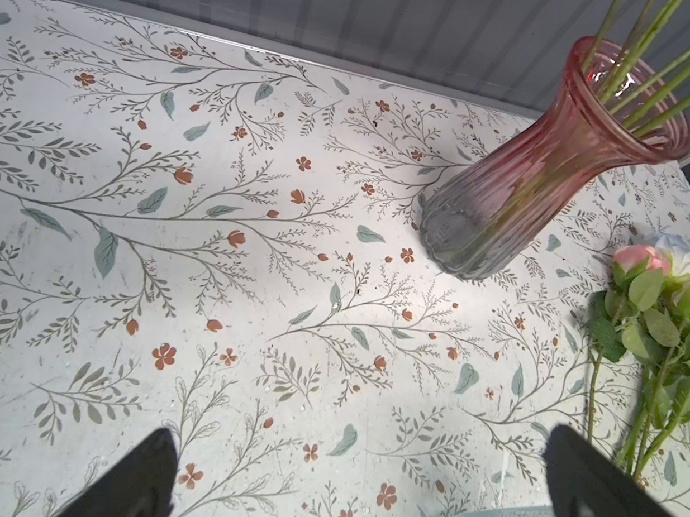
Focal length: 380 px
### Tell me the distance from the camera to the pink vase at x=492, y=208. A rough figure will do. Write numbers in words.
Thirty-three centimetres

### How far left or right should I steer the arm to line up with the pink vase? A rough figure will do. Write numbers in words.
Twelve centimetres right

